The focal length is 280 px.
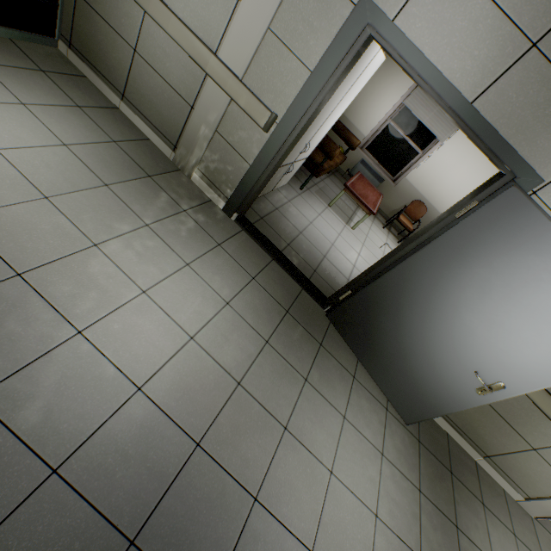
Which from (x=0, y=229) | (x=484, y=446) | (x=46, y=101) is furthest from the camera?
(x=484, y=446)

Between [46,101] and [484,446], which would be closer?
[46,101]

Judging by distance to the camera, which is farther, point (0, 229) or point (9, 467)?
point (0, 229)

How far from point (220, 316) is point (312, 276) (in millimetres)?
1577

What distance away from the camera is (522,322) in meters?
2.17

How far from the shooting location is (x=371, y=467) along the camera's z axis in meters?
2.39

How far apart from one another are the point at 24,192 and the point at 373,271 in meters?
3.00

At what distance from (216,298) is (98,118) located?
7.63 ft

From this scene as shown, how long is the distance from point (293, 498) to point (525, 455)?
3.01 m

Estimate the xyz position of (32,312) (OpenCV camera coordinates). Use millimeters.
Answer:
(-1411, 212, 1599)

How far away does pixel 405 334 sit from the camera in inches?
107

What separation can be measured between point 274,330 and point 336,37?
2.46 metres

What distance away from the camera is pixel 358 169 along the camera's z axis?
6.94 meters

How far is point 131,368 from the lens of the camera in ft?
5.69

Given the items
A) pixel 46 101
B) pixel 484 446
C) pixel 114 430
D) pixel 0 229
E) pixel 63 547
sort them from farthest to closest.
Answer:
1. pixel 484 446
2. pixel 46 101
3. pixel 0 229
4. pixel 114 430
5. pixel 63 547

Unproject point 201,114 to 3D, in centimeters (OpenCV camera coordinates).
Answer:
(-76, -165, 282)

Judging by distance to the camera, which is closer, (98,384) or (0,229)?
(98,384)

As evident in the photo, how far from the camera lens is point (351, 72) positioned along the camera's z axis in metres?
2.72

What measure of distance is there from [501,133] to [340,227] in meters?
3.16

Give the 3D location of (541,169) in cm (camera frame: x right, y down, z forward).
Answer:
(193, -77, 199)

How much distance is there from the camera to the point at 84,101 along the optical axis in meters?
2.92

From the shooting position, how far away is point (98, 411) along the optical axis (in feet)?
4.99

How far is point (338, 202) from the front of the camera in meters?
5.87
